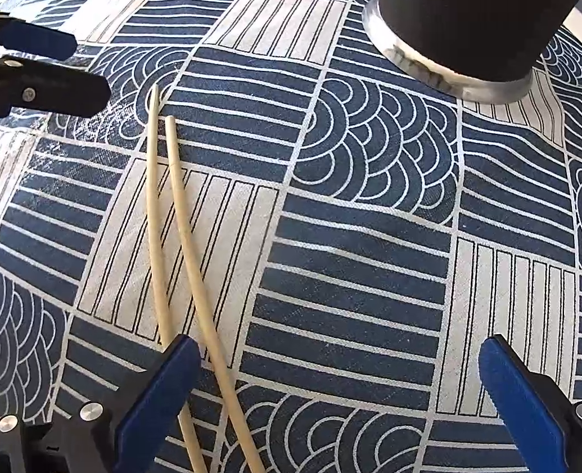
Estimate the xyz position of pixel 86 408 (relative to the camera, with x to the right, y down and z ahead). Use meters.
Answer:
(-0.054, 0.043, 0.069)

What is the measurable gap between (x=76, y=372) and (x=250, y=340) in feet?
0.25

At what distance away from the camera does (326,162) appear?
14.6cm

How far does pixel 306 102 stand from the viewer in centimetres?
15.8

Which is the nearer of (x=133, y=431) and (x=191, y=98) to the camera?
(x=133, y=431)

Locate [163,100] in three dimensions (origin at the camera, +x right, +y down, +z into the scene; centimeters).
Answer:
(-6.7, -6.9, 16.0)

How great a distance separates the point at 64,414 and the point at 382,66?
22.9cm

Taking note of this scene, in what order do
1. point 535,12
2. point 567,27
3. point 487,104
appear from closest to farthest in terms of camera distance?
point 535,12, point 487,104, point 567,27

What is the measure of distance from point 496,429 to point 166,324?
0.14 metres

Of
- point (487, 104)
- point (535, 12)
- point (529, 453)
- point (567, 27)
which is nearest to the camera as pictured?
point (529, 453)

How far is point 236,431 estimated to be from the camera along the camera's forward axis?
4.29 inches

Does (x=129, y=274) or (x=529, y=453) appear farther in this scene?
(x=129, y=274)

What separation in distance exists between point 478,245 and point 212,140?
0.412ft

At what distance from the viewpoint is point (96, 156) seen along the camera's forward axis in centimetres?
14.8

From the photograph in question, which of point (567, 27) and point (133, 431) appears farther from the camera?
point (567, 27)

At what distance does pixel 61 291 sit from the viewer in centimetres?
12.7

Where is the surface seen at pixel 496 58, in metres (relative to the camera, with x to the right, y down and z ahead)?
(0.103, -0.094, 0.139)

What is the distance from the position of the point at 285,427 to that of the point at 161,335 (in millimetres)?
56

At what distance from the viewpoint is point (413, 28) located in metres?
0.15

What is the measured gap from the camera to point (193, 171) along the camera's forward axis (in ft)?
0.47

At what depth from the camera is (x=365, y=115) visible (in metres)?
0.15

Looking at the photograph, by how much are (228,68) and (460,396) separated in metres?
0.19

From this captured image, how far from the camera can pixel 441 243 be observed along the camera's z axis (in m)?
0.13
